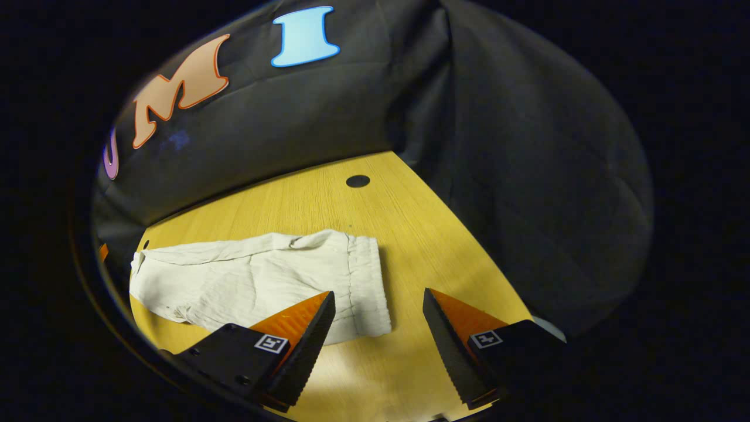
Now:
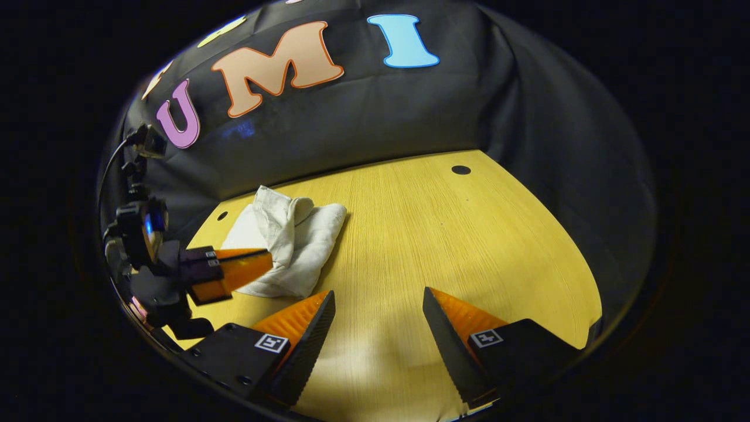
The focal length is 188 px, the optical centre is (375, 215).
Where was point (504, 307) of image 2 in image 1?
hidden
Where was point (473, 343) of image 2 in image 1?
on the gripper
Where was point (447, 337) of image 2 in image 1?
on the gripper
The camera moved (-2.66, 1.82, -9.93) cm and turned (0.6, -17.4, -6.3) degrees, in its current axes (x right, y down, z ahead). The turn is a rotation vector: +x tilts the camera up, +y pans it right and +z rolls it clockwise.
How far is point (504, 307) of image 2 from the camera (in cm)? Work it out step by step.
Match in image 1: hidden, so can't triangulate
Depth by eye ~ 19.5 cm
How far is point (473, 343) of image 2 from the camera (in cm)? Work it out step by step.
Match in image 1: it moves with the camera, so can't triangulate
Depth by eye ~ 6.2 cm
